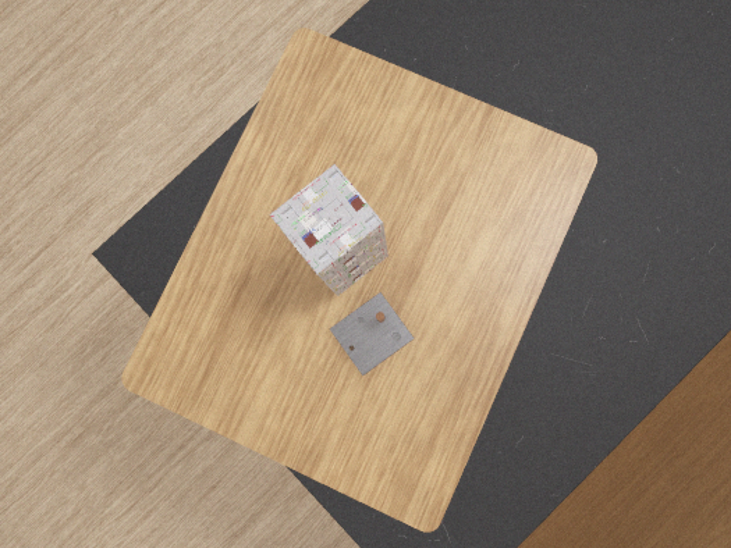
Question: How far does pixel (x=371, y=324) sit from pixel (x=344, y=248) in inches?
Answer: 7.1

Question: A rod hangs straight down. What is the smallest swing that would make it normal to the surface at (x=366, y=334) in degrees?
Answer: 0

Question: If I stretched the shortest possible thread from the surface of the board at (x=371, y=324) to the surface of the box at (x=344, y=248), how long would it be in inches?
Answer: 1.1

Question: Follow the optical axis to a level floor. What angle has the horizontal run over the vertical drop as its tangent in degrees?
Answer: 10

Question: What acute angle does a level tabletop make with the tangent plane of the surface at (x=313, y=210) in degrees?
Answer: 0

